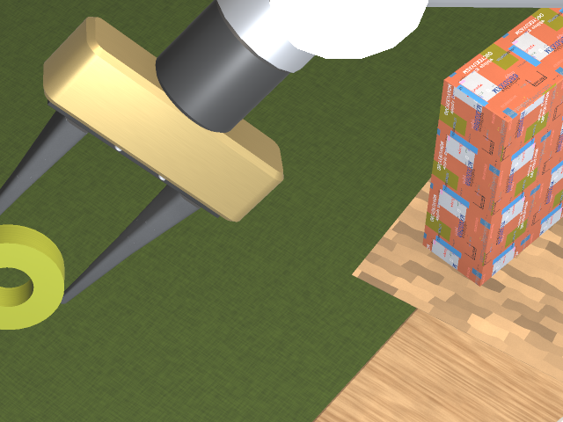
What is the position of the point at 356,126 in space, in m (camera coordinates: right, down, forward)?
(0.107, -0.121, 2.504)

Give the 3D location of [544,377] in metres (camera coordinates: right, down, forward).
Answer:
(0.211, 0.133, 1.401)

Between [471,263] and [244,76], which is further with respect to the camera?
[471,263]

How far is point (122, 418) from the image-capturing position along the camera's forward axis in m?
2.163

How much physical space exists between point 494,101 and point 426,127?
1.181 m

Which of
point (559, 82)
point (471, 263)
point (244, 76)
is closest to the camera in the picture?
point (244, 76)

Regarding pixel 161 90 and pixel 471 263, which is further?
pixel 471 263

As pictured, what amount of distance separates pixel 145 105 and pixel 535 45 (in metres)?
0.453

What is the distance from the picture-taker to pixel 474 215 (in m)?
1.409

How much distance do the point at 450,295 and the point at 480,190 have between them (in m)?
0.112

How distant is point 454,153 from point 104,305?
0.983 metres

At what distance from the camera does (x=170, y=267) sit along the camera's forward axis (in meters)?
2.324

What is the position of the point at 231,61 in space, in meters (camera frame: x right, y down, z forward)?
(-0.028, -0.085, 0.993)

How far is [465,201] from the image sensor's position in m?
1.408

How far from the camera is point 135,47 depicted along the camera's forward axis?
1028 mm

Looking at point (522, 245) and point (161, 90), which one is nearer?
point (161, 90)

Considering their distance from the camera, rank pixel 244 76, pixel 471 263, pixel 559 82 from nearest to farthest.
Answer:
pixel 244 76, pixel 559 82, pixel 471 263

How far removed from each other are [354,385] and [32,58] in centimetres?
131.4

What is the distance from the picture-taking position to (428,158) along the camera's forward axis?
2.466 m

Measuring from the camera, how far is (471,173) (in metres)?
1.381

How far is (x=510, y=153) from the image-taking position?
1349 mm

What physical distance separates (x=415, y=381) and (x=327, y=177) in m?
1.059

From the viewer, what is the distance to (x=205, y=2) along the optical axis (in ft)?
8.762
